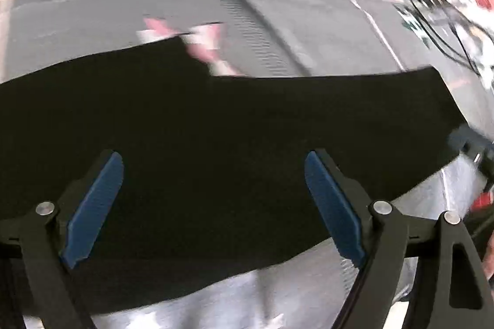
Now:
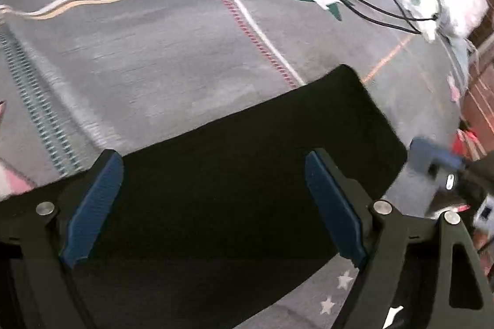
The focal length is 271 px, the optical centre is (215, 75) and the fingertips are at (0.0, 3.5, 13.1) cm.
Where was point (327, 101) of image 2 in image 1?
[420, 89]
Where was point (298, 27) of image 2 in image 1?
[405, 44]
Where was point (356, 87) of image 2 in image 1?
[440, 83]
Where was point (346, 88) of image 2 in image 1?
[434, 83]
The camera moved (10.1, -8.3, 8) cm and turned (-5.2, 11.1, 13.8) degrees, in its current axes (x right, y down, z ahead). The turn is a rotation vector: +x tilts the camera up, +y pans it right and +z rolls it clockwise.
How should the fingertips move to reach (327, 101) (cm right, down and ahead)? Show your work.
In image 1: (420, 89)
Lens distortion: too large to triangulate
Estimated depth ≈ 21.9 cm
Right of the camera ≈ 9.7 cm
Down from the camera ≈ 2.3 cm
Offset = (right, down, depth) - fingertips = (9.7, 2.3, 21.9) - (0.0, 3.5, 13.1) = (9.7, -1.2, 8.8) cm
Is that point where the fingertips would close? no
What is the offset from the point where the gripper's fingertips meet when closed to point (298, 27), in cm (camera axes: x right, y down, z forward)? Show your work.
In image 1: (405, 44)
Lens distortion: too large to triangulate
Estimated depth ≈ 28.7 cm
Right of the camera ≈ 9.2 cm
Down from the camera ≈ -5.3 cm
Offset = (right, down, depth) - fingertips = (9.2, -5.3, 28.7) - (0.0, 3.5, 13.1) = (9.2, -8.8, 15.6) cm
Is that point where the fingertips would close? no
